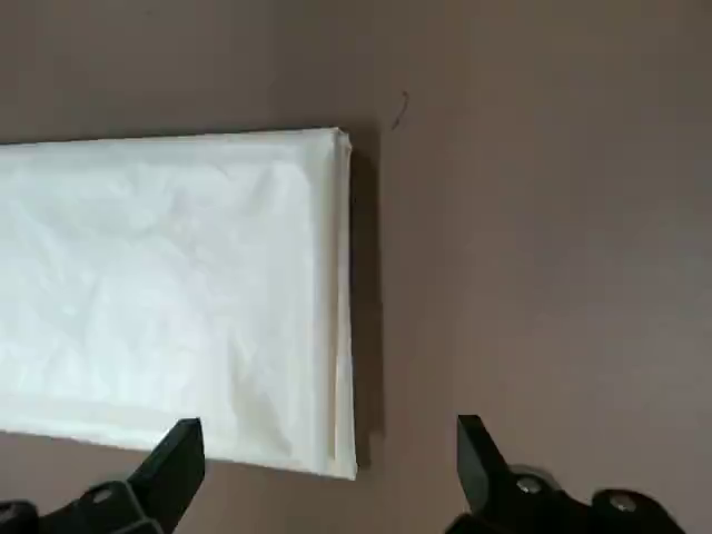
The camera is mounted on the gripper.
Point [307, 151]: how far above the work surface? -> 1.7 cm
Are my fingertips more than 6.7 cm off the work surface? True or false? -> True
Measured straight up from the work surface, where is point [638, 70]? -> 0.0 cm
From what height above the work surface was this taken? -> 26.2 cm
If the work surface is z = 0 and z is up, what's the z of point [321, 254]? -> 1.7 cm
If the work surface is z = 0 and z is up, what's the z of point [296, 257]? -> 1.5 cm
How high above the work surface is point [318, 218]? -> 1.7 cm
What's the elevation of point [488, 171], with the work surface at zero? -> 0.0 cm
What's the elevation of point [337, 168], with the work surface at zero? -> 1.5 cm
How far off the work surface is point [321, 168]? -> 1.8 cm
